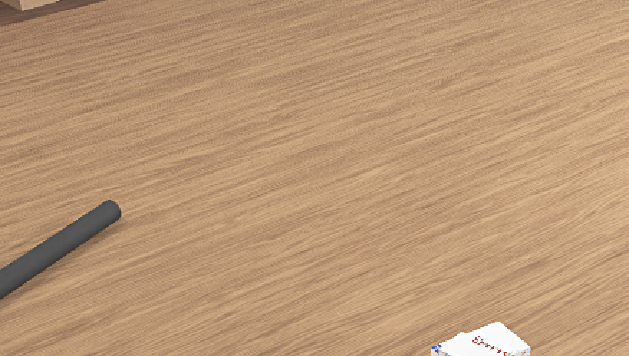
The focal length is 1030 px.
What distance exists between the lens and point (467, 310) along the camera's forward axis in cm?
94.4

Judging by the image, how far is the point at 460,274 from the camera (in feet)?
3.28

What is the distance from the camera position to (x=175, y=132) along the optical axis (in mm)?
1349

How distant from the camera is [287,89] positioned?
145.6cm
